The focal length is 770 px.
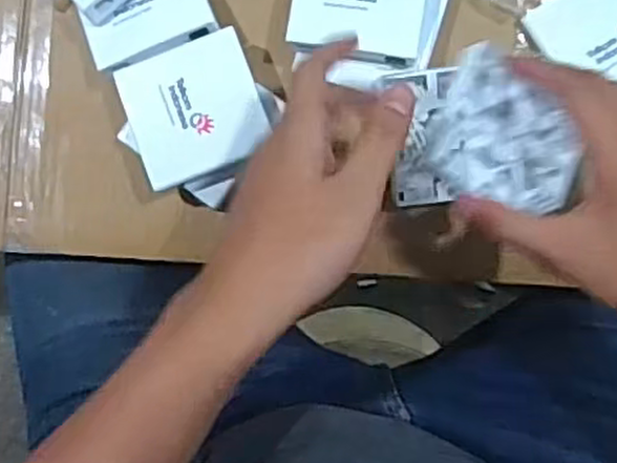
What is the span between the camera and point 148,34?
0.491m

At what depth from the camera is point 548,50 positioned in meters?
0.511

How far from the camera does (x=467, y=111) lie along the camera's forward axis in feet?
1.465

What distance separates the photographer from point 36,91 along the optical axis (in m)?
0.533

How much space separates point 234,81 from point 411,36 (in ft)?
0.383

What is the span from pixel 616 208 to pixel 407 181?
0.147 m

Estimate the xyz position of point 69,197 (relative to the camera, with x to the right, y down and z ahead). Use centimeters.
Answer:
(-16.9, -2.4, 53.1)

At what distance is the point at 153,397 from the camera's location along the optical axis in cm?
35.6

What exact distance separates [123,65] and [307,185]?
19.1 centimetres

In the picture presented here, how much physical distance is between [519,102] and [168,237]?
0.804ft

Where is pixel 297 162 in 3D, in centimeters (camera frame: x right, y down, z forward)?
(-0.6, -3.4, 37.3)

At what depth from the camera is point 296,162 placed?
1.222 feet

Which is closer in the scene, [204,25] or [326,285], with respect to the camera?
[326,285]

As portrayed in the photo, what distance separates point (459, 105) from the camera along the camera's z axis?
1.457ft

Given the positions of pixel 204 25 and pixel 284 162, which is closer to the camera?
pixel 284 162

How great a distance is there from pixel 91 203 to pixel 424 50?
250 mm

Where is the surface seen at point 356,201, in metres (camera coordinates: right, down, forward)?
(0.022, -0.015, 0.366)

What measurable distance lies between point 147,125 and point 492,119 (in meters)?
0.214

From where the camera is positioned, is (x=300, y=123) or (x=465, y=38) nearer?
(x=300, y=123)

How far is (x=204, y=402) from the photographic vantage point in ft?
1.176

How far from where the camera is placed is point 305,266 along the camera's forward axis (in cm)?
36.4
